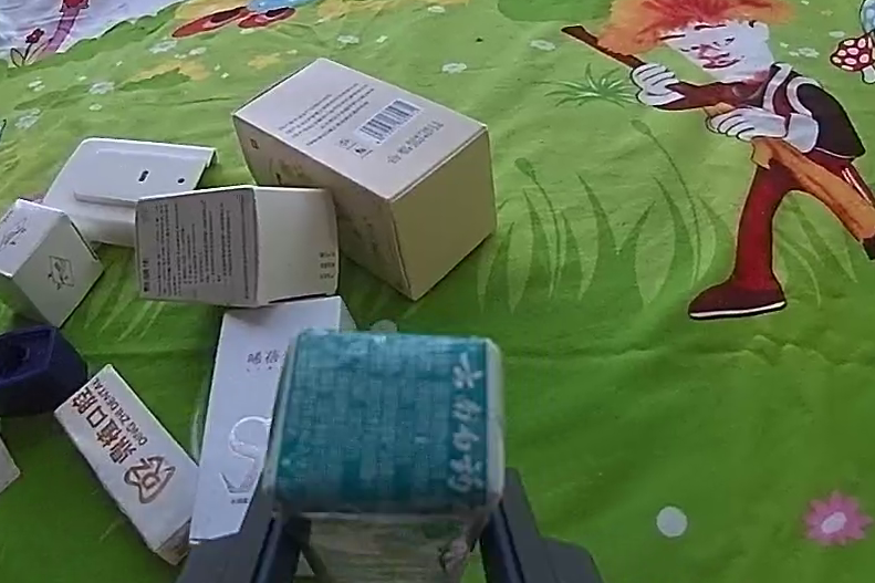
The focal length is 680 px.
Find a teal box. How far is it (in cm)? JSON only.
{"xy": [384, 459], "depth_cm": 8.9}
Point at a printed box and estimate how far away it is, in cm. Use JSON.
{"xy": [403, 165], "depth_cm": 22.5}
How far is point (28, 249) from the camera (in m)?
0.262
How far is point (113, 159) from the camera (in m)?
0.315
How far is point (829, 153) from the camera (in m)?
0.263
